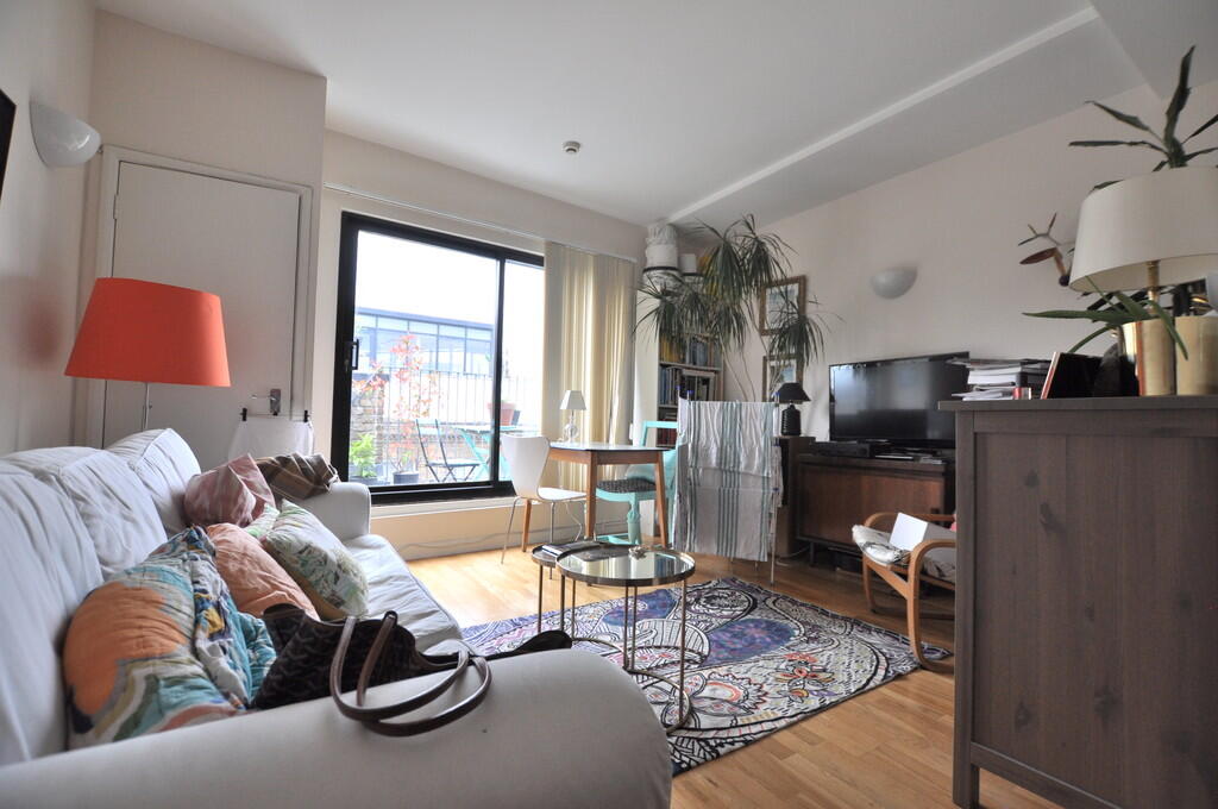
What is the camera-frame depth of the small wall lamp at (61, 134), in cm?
167.7
